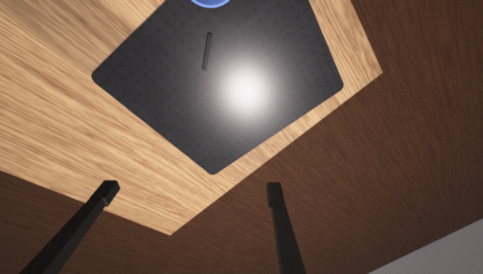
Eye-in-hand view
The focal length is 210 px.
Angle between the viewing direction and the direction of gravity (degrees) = 35
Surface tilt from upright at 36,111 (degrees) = 90
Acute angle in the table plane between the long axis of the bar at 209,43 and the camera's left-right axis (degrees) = 75
